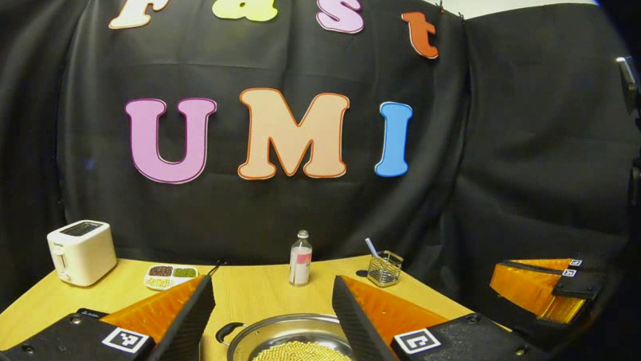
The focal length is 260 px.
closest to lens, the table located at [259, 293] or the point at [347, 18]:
the table located at [259, 293]
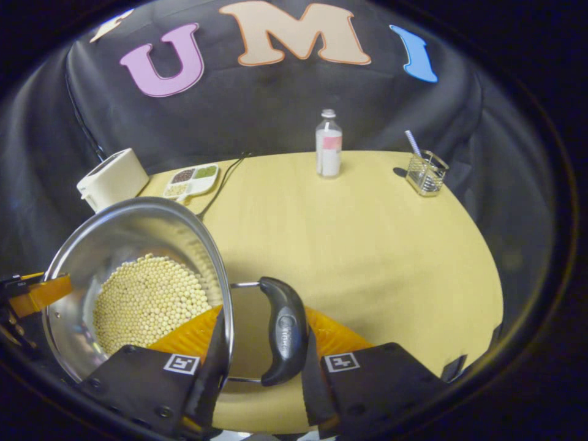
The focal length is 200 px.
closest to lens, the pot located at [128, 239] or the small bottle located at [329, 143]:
the pot
